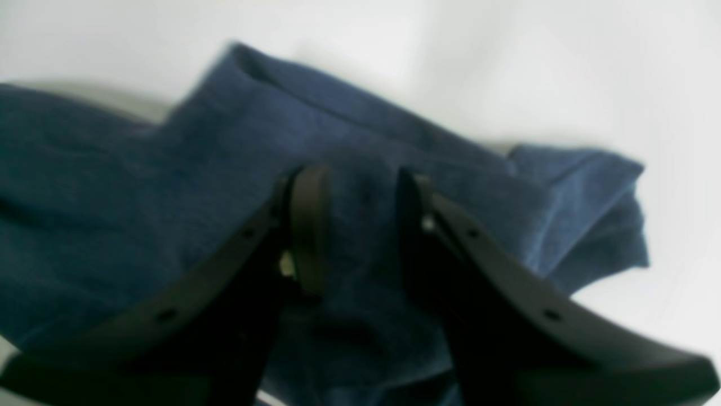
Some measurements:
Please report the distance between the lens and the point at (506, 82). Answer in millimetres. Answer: 180 millimetres
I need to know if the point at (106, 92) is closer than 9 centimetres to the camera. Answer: nope
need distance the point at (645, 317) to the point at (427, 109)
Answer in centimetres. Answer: 16.0 centimetres
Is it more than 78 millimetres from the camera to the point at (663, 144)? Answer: yep
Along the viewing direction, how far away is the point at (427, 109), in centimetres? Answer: 18.1 centimetres
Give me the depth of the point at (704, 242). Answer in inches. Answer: 6.4 inches
